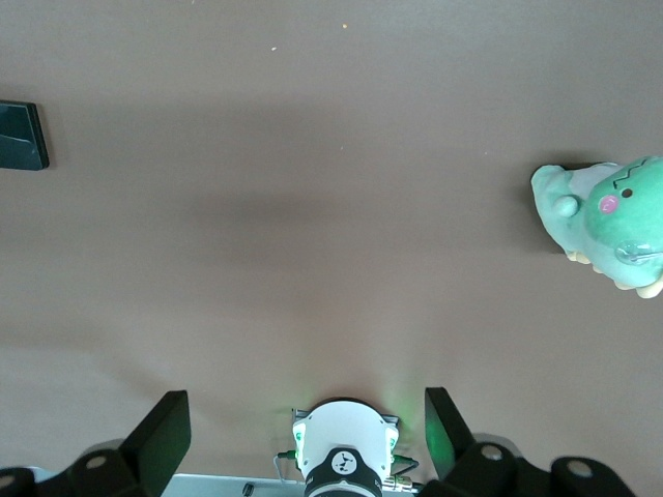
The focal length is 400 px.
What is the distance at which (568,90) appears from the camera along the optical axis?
1.496 feet

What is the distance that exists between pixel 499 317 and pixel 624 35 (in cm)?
37.9

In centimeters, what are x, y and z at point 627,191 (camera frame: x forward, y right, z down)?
(35.8, 26.5, -5.3)

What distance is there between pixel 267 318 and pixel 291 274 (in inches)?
3.50

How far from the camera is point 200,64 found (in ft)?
1.527

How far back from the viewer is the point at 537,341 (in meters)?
0.615

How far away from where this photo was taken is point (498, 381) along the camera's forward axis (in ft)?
2.150

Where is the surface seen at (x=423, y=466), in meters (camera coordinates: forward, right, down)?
(0.762, 0.171, 0.414)

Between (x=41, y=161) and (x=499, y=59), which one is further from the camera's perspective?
(x=41, y=161)

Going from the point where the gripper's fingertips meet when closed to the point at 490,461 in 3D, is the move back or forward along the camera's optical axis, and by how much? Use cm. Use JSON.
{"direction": "back", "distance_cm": 6.4}

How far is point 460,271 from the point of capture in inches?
22.40

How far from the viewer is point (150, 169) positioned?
525 millimetres

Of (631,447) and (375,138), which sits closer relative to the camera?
(375,138)

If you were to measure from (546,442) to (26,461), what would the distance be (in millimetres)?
1025

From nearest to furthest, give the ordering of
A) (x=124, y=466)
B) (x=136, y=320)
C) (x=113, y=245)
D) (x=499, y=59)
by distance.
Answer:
(x=124, y=466), (x=499, y=59), (x=113, y=245), (x=136, y=320)

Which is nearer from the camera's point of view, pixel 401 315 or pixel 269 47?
pixel 269 47

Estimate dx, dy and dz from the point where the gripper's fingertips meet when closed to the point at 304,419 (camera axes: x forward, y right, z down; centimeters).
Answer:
(54.2, -4.2, 24.0)

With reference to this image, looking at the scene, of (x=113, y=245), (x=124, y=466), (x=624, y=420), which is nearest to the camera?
(x=124, y=466)

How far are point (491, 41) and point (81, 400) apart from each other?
2.841ft

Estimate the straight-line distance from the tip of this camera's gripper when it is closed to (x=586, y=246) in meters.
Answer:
0.371

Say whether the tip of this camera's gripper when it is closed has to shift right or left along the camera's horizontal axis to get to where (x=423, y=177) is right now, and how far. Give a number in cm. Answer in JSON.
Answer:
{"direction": "right", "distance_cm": 12.5}

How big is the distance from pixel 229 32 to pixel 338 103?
0.474ft

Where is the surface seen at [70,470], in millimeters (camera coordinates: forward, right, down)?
(101, -67, 56)

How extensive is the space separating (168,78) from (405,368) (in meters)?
0.538

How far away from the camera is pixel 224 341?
2.125ft

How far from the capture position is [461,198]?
20.48 inches

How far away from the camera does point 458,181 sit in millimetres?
511
